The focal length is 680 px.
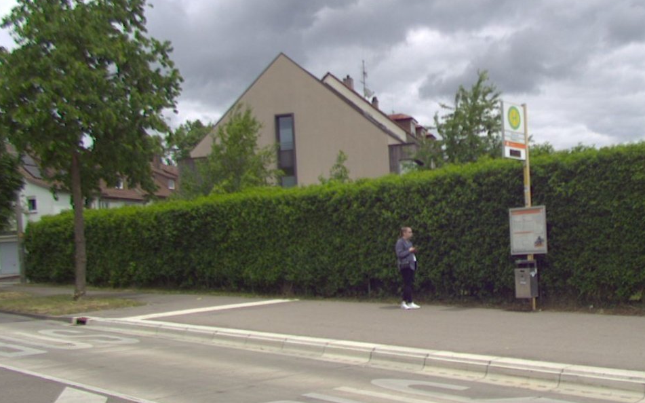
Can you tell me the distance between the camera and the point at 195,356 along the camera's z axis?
34.5ft

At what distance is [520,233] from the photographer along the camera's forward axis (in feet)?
41.9

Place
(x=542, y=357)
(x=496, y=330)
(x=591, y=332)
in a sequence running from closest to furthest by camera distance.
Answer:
(x=542, y=357) → (x=591, y=332) → (x=496, y=330)

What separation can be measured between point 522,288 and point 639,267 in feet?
7.19

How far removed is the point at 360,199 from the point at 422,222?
7.31 feet

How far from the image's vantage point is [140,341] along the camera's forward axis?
12830 mm

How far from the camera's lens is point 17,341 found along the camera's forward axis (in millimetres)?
13469

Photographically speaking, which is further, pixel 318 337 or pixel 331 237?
pixel 331 237

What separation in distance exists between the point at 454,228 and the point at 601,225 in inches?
136

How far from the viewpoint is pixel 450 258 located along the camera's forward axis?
47.4ft

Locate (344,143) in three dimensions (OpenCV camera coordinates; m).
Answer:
(1.33, -3.16, 38.68)

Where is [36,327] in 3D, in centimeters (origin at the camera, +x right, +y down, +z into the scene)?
(-636, 281, 1645)

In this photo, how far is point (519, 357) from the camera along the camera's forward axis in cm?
802

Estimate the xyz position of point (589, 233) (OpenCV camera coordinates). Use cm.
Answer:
(495, 56, 1198)

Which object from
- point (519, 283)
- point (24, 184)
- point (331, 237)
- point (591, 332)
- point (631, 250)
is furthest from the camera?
point (24, 184)

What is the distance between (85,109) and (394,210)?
10395mm

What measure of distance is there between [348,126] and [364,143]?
4.42ft

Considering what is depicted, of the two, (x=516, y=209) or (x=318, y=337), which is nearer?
(x=318, y=337)

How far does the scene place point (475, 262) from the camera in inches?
548

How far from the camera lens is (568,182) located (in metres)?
12.3

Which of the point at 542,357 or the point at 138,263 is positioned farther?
the point at 138,263

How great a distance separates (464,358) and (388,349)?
1.34 meters

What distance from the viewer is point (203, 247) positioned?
2234 cm
